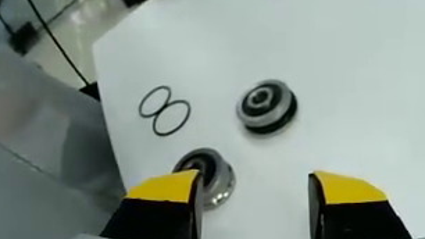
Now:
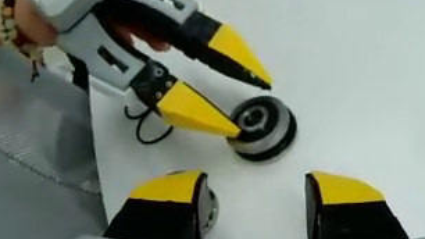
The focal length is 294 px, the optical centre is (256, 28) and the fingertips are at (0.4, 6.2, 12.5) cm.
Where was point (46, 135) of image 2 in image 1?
[55, 139]
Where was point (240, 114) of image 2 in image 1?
[248, 97]
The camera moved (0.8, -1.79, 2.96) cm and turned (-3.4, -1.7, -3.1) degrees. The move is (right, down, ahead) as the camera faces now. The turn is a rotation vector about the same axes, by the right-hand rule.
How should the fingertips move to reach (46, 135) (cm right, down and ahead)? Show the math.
In image 1: (55, 139)
Lens distortion: too large to triangulate
Depth ≈ 24.0 cm
Right of the camera ≈ -22.4 cm
Down from the camera ≈ 11.4 cm
From the fingertips = (right, down, depth) - fingertips = (-22.4, 11.4, 24.0) - (0.4, 6.2, 12.5) = (-22.8, 5.2, 11.5) cm
Is that point where the fingertips would close? no
